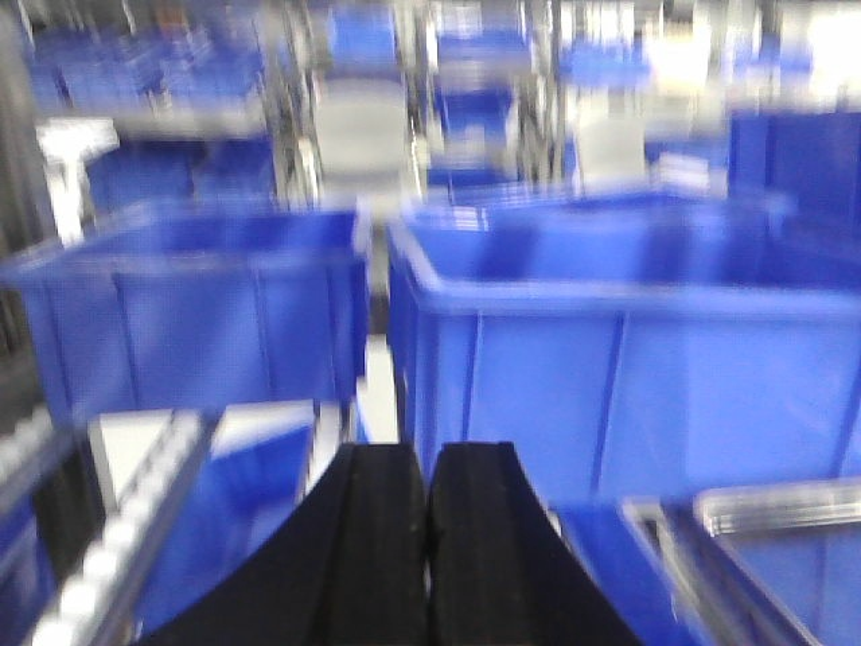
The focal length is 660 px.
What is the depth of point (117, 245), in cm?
81.8
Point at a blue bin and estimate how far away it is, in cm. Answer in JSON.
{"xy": [205, 306], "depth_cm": 65.3}
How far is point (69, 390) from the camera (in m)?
0.660
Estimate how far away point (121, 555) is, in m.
0.497
